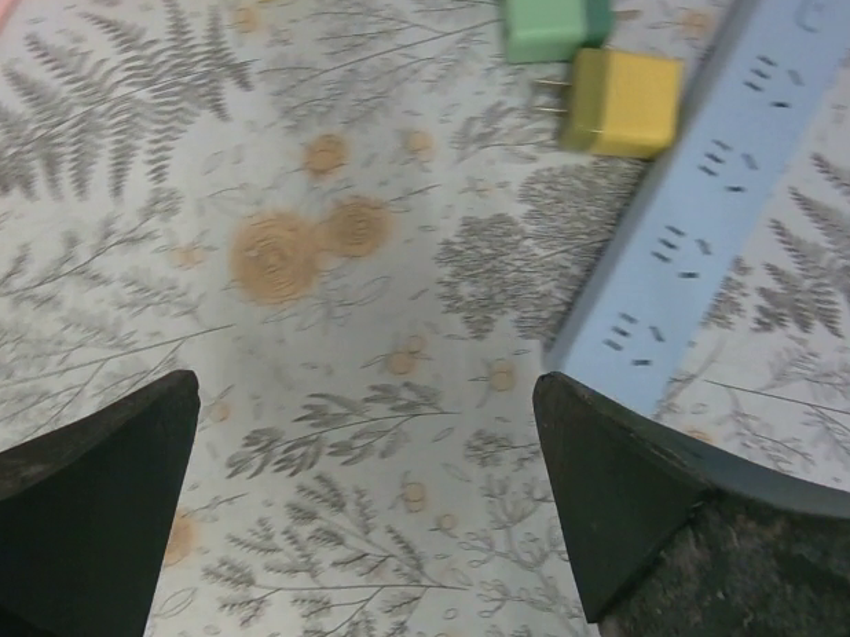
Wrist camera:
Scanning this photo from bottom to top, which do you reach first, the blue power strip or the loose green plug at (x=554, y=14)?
the blue power strip
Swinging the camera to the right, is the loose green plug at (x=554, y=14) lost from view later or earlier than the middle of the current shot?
later
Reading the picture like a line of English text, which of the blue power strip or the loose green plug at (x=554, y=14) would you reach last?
the blue power strip
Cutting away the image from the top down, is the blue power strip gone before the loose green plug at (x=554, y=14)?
no
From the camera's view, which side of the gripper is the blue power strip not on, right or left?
left
